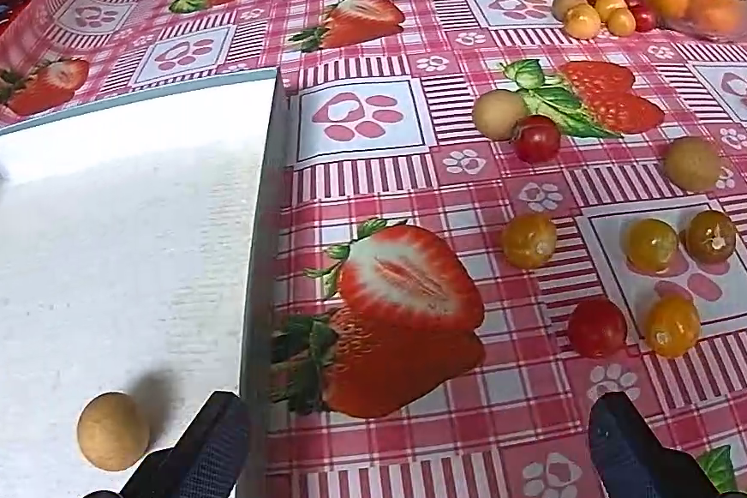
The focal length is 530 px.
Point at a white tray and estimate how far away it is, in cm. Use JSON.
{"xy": [96, 249], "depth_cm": 22.1}
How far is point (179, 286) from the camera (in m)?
0.205
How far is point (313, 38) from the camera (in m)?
0.340
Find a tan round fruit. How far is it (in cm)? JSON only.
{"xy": [115, 435], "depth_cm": 14.2}
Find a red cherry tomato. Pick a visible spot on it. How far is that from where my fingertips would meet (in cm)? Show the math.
Where the fingertips would meet: at (417, 395), depth ≈ 13.1 cm
Red cherry tomato: at (595, 330), depth ≈ 17.1 cm
Ahead = object depth − fingertip depth = 17.1 − 13.1 = 4.0 cm
Right of the fingertips ≈ 6.0 cm
Down from the fingertips ≈ -1.0 cm
Distance = √(ahead² + right² + down²) = √(4.0² + 6.0² + (-1.0)²) = 7.3 cm
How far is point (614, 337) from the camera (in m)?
0.170
